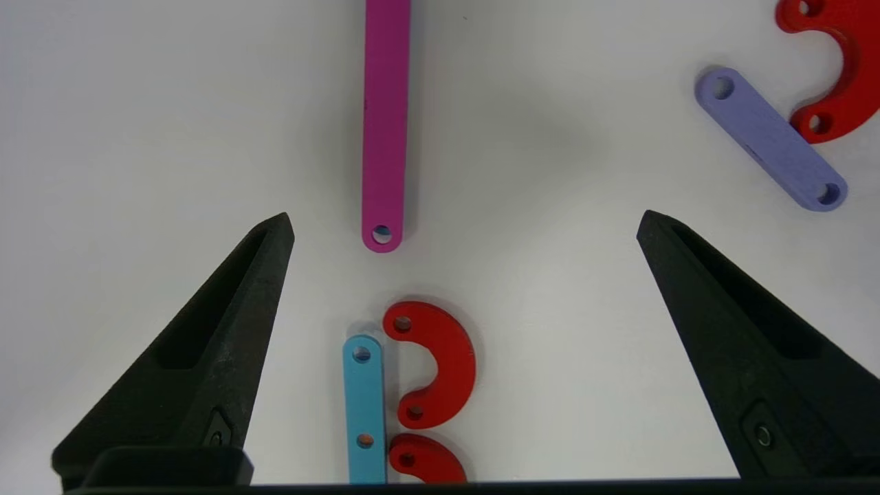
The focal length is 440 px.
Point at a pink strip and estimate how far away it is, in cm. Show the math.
Location: (386, 124)
Edge pixels: (363, 125), (407, 126)
Size in the image = √((407 − 363)² + (126 − 125)²) = 44 px
Actual size ≈ 2.0 cm
Depth = focal length × actual size ÷ size in the image = 440 × 2.0 ÷ 44 = 20.0 cm
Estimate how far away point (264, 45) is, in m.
0.217
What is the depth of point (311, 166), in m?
0.225
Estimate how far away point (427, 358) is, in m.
0.239
